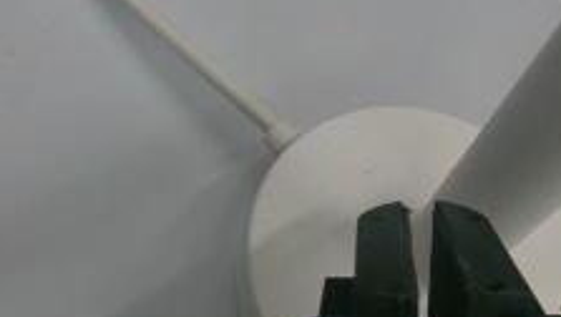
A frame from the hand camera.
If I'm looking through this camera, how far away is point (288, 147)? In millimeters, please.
150 mm
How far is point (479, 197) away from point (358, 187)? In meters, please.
0.057 m
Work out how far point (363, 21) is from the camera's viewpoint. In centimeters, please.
23.1 cm
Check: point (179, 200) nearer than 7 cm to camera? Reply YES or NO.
NO
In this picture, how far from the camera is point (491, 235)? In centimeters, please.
8.5 cm
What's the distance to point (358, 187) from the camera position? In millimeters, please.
145 mm
